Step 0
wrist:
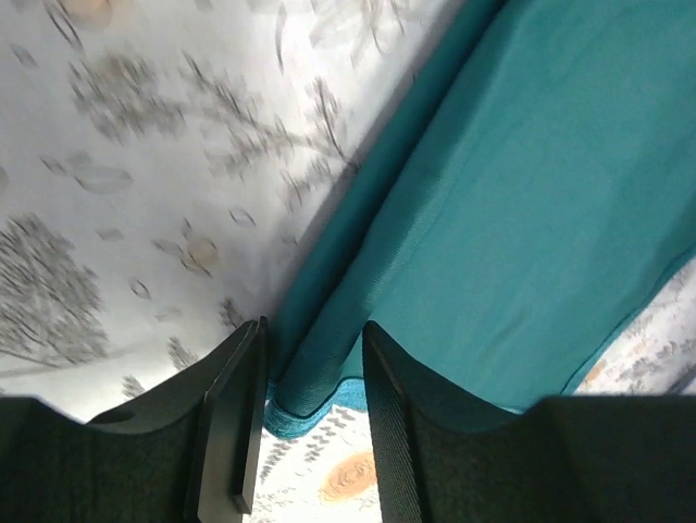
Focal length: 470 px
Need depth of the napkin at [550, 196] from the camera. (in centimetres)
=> 19 centimeters
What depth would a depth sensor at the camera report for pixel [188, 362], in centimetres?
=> 14 centimeters
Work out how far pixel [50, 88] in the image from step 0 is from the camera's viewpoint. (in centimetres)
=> 9 centimeters
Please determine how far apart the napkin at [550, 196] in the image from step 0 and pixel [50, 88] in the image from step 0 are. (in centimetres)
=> 17 centimeters
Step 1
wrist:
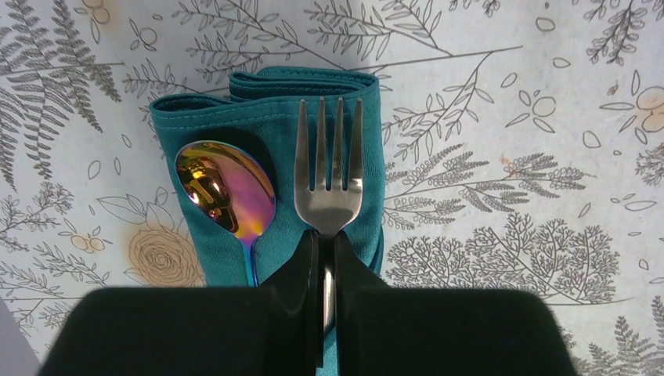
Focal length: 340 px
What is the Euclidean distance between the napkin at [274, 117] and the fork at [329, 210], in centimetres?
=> 4 centimeters
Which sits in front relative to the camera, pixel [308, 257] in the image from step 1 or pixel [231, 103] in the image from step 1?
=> pixel [308, 257] in the image from step 1
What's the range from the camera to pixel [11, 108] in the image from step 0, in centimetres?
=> 9 centimeters
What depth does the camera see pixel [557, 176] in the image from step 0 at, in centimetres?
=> 18 centimeters
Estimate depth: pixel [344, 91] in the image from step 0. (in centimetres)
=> 12 centimeters
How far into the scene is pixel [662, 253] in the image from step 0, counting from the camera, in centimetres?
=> 26 centimeters
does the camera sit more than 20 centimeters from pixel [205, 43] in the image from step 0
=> no
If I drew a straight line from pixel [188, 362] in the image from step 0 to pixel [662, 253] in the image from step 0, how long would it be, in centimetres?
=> 25 centimeters
